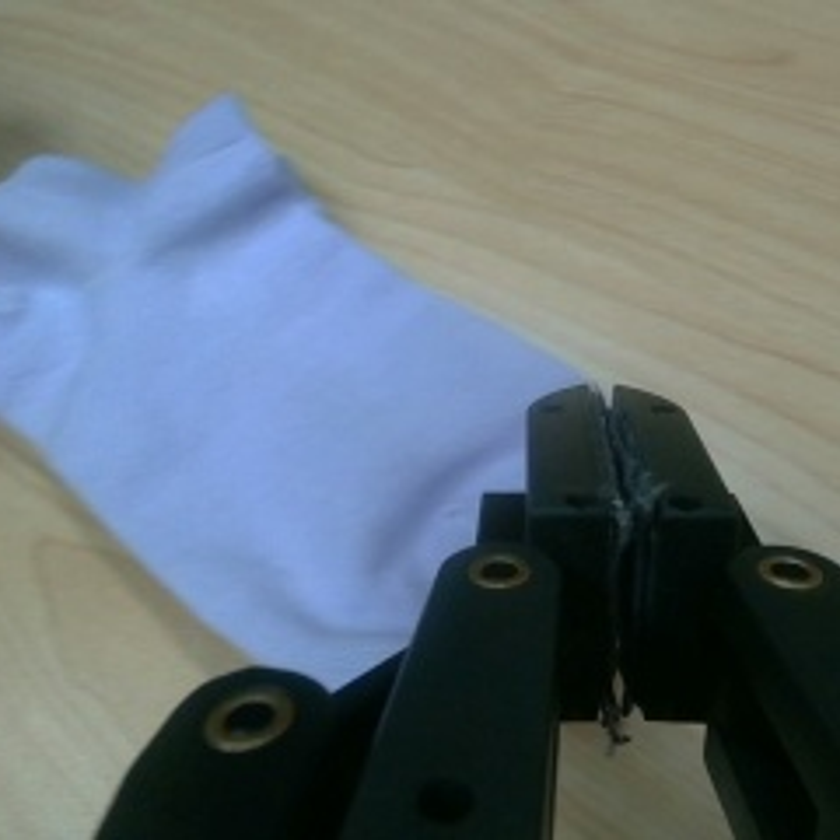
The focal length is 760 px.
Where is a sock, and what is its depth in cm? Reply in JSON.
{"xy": [271, 404], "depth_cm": 16.8}
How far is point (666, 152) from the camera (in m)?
0.204
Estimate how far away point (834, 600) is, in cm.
6.7
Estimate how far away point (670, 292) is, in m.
0.178
